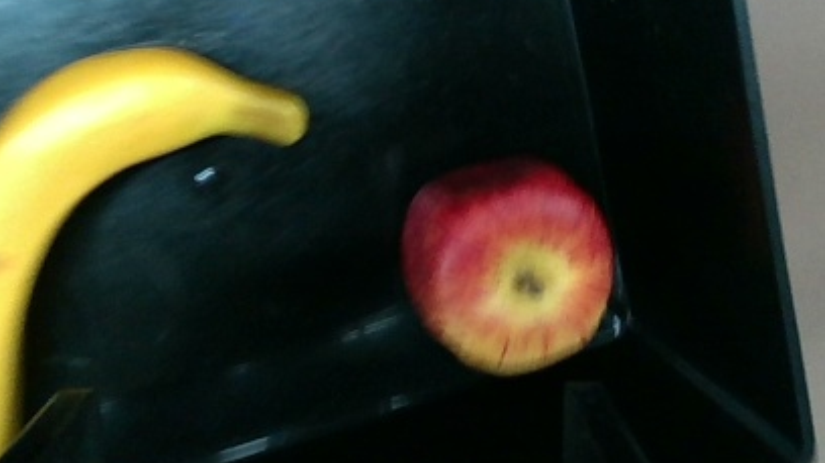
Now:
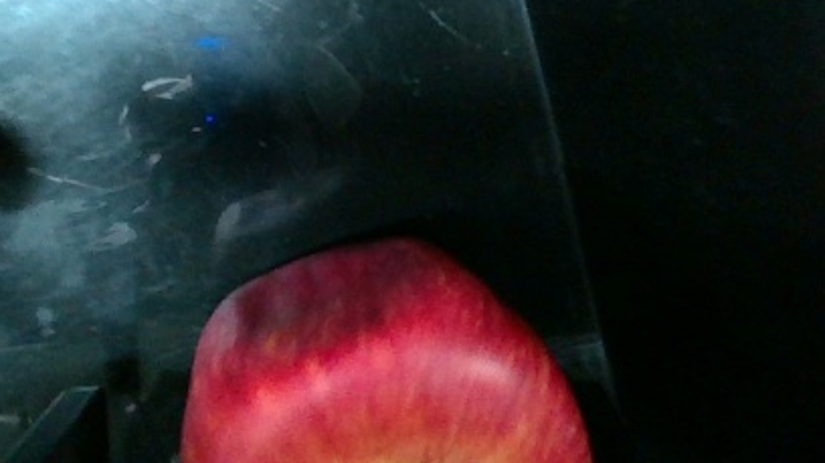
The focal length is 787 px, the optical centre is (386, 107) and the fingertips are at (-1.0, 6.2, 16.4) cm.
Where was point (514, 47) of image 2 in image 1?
[569, 60]
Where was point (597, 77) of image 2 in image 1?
[615, 77]
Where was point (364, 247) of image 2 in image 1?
[497, 159]
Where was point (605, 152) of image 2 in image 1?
[618, 116]
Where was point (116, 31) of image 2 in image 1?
[361, 46]
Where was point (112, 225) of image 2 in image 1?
[353, 150]
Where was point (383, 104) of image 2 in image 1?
[499, 89]
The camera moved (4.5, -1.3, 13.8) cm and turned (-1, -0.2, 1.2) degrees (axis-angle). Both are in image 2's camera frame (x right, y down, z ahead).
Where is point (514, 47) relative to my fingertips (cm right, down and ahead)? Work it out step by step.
Match in image 1: (569, 60)
Lens distortion: small
With the camera's turn undone = (569, 60) rotated by (1, 0.2, -1.2) degrees = (571, 42)
Shift in x = 571 - 514 = 57 px
Pixels from centre = 571 - 386 = 185 px
Depth = (focal length * move right - pixels from centre * move ahead) / shift = (787 * 4.5 - 185 * 13.8) / 57 = (3541.5 - 2553) / 57 = 988.5 / 57 = 17.3 cm
Right of the camera = (x - centre x) * depth / focal length = (514 - 386) * 17.3 / 787 = 2.8 cm
Down from the camera = (y - centre y) * depth / focal length = (47 - 107) * 17.3 / 787 = -1.3 cm
Offset = (right, down, depth) - fingertips = (2.8, -1.3, 17.3) - (-1.0, 6.2, 16.4) = (3.8, -7.5, 0.9) cm
Between the fingers? no
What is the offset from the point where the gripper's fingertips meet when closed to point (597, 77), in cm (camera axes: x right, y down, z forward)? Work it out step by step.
Match in image 1: (615, 77)
Lens distortion: small, but the shift is too small to rely on once the turn is undone
Estimated depth ≈ 15.0 cm
Right of the camera = (x - centre x) * depth / focal length = (597 - 386) * 15.0 / 787 = 4.0 cm
Down from the camera = (y - centre y) * depth / focal length = (77 - 107) * 15.0 / 787 = -0.6 cm
Offset = (right, down, depth) - fingertips = (4.0, -0.6, 15.0) - (-1.0, 6.2, 16.4) = (5.0, -6.8, -1.4) cm
Between the fingers? no
